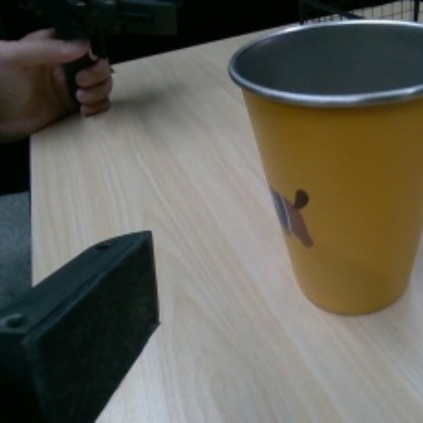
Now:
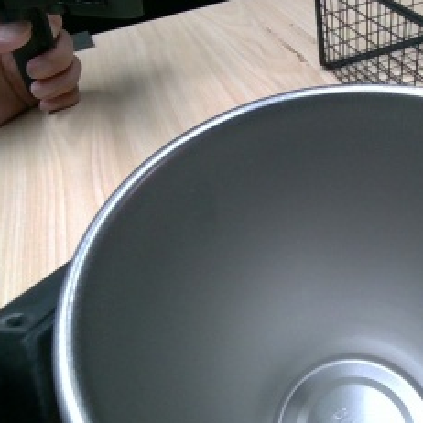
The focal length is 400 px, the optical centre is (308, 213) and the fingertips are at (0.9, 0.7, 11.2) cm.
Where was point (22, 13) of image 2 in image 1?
[92, 29]
